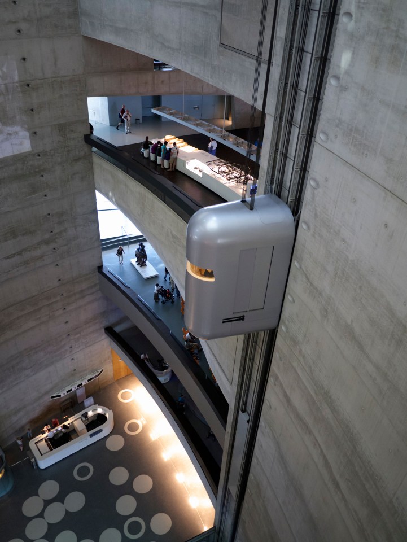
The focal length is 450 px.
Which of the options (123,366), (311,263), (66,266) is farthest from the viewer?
(123,366)

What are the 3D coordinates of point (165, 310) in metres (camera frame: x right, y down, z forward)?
(-1.35, 1.40, 15.92)

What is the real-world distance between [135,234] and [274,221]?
14.1 metres

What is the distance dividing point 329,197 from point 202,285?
7.02 ft

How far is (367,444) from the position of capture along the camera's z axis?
5.81 metres

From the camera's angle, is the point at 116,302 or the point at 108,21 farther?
the point at 116,302

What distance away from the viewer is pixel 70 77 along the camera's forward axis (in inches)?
527

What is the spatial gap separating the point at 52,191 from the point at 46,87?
126 inches

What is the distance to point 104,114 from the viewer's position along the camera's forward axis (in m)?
16.8

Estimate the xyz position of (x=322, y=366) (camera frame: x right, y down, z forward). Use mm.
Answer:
(1706, 1362, 6465)

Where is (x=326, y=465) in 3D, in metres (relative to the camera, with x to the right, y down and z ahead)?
(1.88, 2.97, 6.90)

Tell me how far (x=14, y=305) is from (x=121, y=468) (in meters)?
7.27

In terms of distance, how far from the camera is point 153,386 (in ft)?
55.1

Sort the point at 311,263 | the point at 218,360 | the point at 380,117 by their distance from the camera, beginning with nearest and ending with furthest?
the point at 380,117, the point at 311,263, the point at 218,360

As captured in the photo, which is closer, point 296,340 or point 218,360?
point 296,340

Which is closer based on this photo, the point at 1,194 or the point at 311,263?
the point at 311,263

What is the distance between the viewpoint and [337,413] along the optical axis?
20.8ft

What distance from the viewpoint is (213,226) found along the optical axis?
6.07m

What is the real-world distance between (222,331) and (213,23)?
5891 mm

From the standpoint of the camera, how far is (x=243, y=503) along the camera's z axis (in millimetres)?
11156

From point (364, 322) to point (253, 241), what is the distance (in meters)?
1.81

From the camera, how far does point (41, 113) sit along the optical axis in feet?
44.1

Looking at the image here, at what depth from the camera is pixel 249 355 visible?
8859 mm
